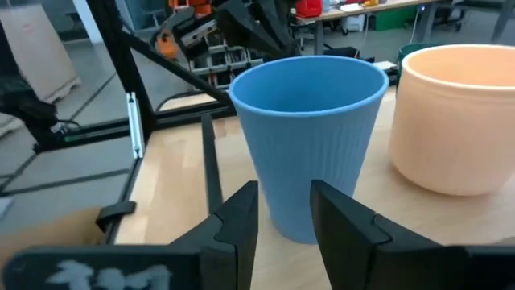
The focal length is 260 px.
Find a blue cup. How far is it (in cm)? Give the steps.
Position in the image: (306, 97)
Edges: (269, 208), (318, 56)
Span in pixels = sqrt((318 - 269)**2 + (208 - 56)**2) = 160 px
Real span ~ 10.2 cm
Distance = focal length * real span / span in pixels = 260 * 10.2 / 160 = 16.6 cm
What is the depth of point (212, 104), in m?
0.68
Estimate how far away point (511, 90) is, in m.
0.13
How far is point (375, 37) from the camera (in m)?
3.84
